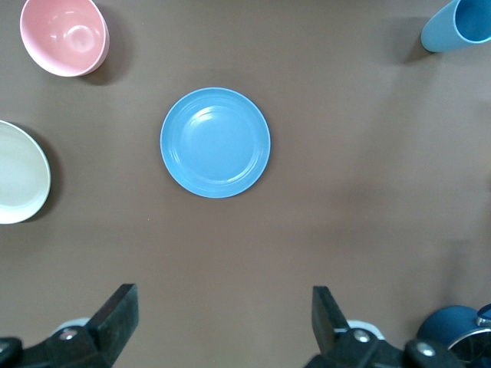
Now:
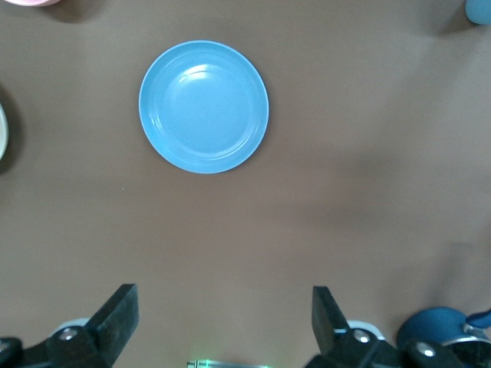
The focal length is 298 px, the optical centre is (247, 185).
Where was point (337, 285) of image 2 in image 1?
[351, 293]
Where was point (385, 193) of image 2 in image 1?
[382, 201]
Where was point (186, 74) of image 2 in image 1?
[197, 116]
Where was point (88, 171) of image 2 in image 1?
[118, 206]
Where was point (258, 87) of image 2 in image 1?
[259, 120]
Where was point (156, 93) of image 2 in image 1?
[173, 133]
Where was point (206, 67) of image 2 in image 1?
[214, 108]
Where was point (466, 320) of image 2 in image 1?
[478, 314]
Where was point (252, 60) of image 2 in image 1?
[251, 99]
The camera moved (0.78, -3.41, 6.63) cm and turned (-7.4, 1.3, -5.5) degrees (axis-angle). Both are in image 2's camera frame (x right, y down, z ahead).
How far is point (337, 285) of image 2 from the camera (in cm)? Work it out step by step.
Same point in image 1: (351, 293)
Lens distortion: small
With the camera's turn undone = (351, 293) rotated by (7.4, -1.3, 5.5) degrees = (331, 259)
Parallax in y = 259 - 285 = -26 px
Pixels from centre = 259 - 185 = 74 px
Depth = (focal length * move down - pixels from centre * move ahead) / parallax = (298 * (-3.41) - 74 * 6.63) / (-26) = (-1016.18 - 490.62) / (-26) = -1506.8 / (-26) = 58.0 cm
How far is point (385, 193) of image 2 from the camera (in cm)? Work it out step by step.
Same point in image 1: (382, 201)
Lens distortion: small
With the camera's turn undone = (382, 201) rotated by (7.4, -1.3, 5.5) degrees = (373, 175)
Parallax in y = 175 - 193 = -18 px
Pixels from centre = 175 - 185 = -10 px
Depth = (focal length * move down - pixels from centre * move ahead) / parallax = (298 * (-3.41) - (-10) * 6.63) / (-18) = (-1016.18 - (-66.3)) / (-18) = -949.88 / (-18) = 52.8 cm
